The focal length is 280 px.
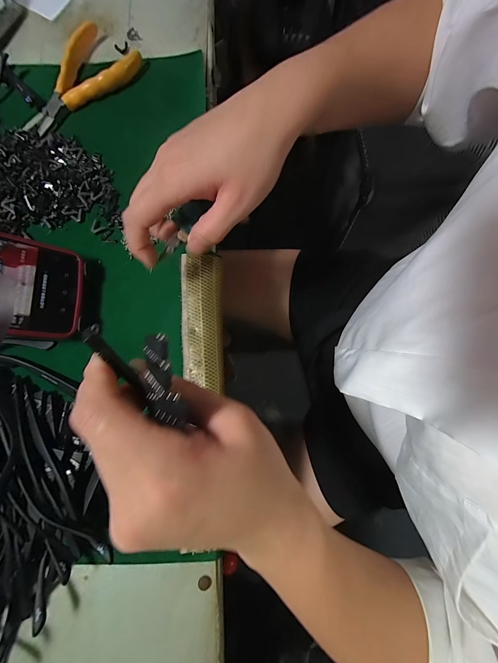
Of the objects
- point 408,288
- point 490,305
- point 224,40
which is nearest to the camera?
point 490,305

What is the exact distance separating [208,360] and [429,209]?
2.933ft

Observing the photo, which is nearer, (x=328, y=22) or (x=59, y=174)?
(x=59, y=174)

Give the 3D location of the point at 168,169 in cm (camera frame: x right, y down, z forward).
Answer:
(-5.1, -10.2, 17.9)

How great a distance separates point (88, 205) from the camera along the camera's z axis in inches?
11.35

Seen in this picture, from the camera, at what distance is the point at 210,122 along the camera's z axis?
0.594 feet

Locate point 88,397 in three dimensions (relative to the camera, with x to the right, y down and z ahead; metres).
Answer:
(-0.063, 0.026, 0.111)

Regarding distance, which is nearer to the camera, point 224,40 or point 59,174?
point 59,174

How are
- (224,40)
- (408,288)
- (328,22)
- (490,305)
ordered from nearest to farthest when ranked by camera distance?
(490,305) → (408,288) → (224,40) → (328,22)

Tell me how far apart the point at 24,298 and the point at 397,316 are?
291mm

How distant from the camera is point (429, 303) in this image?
18.4 centimetres

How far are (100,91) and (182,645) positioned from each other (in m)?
0.526

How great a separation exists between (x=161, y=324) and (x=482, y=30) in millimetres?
323

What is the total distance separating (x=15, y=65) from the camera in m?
0.328

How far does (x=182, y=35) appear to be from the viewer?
13.07 inches

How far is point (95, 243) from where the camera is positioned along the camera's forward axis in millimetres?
282

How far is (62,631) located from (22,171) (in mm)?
406

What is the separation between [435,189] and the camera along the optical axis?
0.782 metres

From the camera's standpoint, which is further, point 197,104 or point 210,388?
point 197,104

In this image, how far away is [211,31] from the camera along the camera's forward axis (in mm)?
335

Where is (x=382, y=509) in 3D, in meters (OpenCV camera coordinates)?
(0.195, 0.260, 0.413)

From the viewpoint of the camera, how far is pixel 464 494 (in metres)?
0.165

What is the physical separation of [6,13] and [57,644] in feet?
2.085
